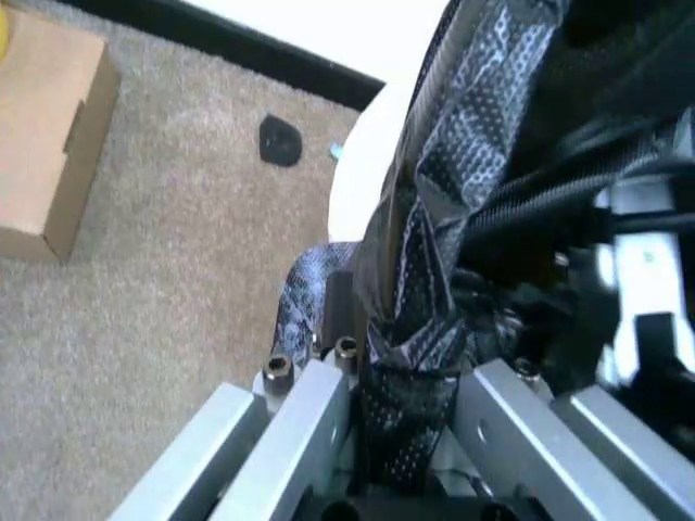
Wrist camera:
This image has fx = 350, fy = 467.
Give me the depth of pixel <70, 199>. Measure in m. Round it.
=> 0.35 metres.
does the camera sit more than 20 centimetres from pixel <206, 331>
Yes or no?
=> Yes.
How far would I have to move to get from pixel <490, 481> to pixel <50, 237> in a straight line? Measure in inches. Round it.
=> 16 inches.
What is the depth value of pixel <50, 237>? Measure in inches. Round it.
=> 13 inches.
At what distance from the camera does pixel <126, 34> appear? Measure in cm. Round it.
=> 46 centimetres.
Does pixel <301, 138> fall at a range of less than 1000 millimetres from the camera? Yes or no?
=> Yes.
